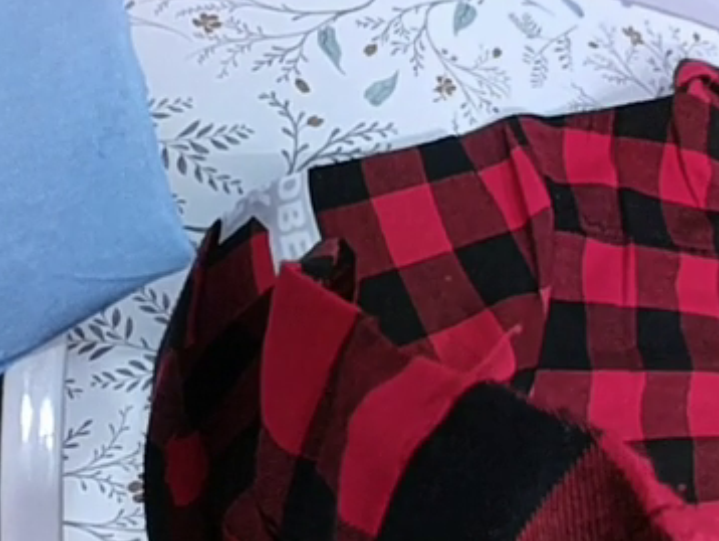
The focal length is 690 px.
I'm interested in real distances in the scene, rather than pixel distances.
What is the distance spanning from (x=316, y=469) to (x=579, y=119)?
34.9 centimetres

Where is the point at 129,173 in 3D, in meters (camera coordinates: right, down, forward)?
(-0.042, -0.018, 0.121)

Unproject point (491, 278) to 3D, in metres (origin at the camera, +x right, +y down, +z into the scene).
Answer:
(0.069, 0.004, 0.354)

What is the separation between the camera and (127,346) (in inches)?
11.59

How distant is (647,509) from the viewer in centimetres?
7.7

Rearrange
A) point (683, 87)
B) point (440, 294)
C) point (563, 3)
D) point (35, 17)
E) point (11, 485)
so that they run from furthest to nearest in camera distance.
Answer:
1. point (563, 3)
2. point (683, 87)
3. point (440, 294)
4. point (35, 17)
5. point (11, 485)

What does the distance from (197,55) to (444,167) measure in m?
0.148

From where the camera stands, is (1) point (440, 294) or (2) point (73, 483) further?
(1) point (440, 294)

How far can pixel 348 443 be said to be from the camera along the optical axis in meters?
0.110

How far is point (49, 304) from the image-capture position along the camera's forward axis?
0.395ft

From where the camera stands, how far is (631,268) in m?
0.389

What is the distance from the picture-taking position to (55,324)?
122 millimetres

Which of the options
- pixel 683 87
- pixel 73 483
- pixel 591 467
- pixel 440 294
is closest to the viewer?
pixel 591 467

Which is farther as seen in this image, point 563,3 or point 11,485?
point 563,3

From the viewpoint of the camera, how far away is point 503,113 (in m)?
0.403

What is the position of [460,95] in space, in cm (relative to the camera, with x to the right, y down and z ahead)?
(6.0, -10.5, 39.8)

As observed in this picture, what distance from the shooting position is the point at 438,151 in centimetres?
37.1

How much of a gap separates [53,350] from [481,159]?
29.2 cm

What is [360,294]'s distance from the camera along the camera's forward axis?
335mm

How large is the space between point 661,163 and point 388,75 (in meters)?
0.187

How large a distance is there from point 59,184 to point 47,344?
0.032 meters

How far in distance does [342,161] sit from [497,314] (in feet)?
0.367
